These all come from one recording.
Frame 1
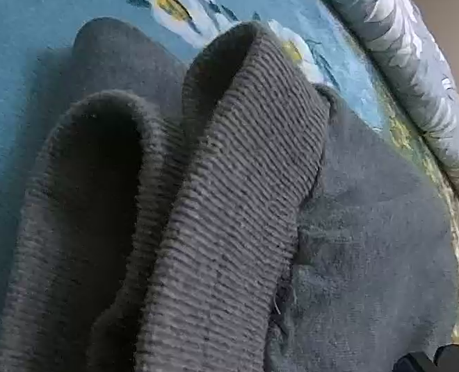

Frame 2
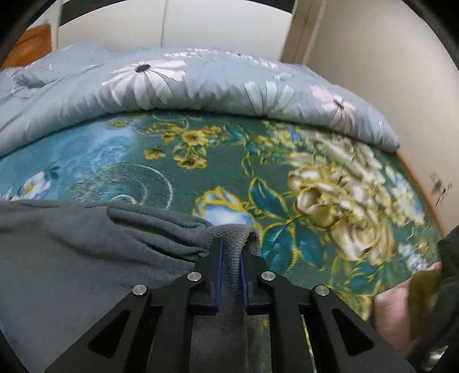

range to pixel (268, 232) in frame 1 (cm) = 9.1
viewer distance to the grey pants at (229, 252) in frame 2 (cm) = 10.3
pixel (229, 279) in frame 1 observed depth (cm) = 8.2
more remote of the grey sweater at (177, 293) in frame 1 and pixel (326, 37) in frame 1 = pixel (326, 37) in frame 1
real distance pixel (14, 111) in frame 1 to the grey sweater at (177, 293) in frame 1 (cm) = 8.8
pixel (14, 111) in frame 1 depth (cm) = 12.2
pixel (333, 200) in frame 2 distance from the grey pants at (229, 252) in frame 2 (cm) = 18.9
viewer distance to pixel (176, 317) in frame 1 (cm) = 7.1
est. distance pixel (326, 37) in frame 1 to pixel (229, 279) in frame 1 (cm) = 39.4
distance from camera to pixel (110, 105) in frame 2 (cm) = 24.3
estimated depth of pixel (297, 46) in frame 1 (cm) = 34.3
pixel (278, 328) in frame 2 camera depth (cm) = 4.4
